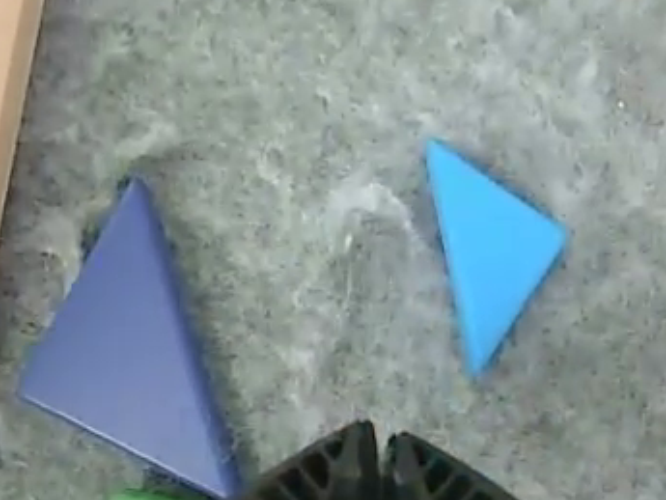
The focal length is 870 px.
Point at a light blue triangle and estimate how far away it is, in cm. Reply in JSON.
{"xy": [487, 246], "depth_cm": 17.5}
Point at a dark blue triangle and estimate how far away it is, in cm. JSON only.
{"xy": [126, 354], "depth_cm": 16.8}
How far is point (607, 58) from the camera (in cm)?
18.7
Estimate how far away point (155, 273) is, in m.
0.170
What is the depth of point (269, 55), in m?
0.183
